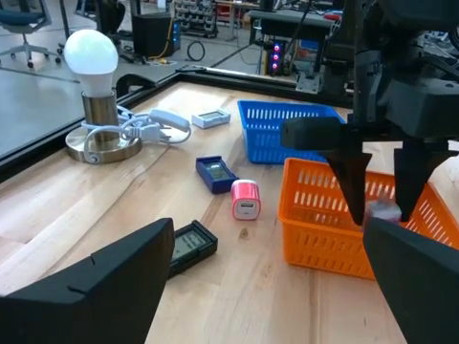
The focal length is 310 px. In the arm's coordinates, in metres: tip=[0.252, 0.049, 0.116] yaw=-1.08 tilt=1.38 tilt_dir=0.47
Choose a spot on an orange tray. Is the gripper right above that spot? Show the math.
Orange tray: at (322, 234)
Where the gripper would land: below the image
Gap right in the image ≈ 0.058 m
Gap up in the image ≈ 0.098 m
Image right, in the arm's axes = (cos(yaw), sin(yaw)) = (cos(-1.08), sin(-1.08)) = (0.471, -0.882)
Image up, in the arm's axes = (-sin(yaw), cos(yaw)) = (0.882, 0.471)
Move = gap right * image right + gap up * image up = 0.058 * (0.471, -0.882) + 0.098 * (0.882, 0.471) = (0.114, -0.005) m
New position = tip + move = (0.252, 0.049) + (0.114, -0.005) = (0.366, 0.044) m
Distance to move = sqrt(0.114^2 + (-0.005)^2) = 0.114 m
Lined up (within 0.02 m)? 0.114 >= 0.02, so no
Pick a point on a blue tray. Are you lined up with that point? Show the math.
Blue tray: at (265, 115)
Where the gripper would land: below the image
Gap right in the image ≈ 0.032 m
Gap up in the image ≈ 0.395 m
Image right, in the arm's axes = (cos(yaw), sin(yaw)) = (cos(-1.08), sin(-1.08)) = (0.471, -0.882)
Image up, in the arm's axes = (-sin(yaw), cos(yaw)) = (0.882, 0.471)
Move = gap right * image right + gap up * image up = 0.032 * (0.471, -0.882) + 0.395 * (0.882, 0.471) = (0.363, 0.158) m
New position = tip + move = (0.252, 0.049) + (0.363, 0.158) = (0.615, 0.207) m
Distance to move = sqrt(0.363^2 + 0.158^2) = 0.396 m
Lined up (within 0.02 m)? 0.396 >= 0.02, so no
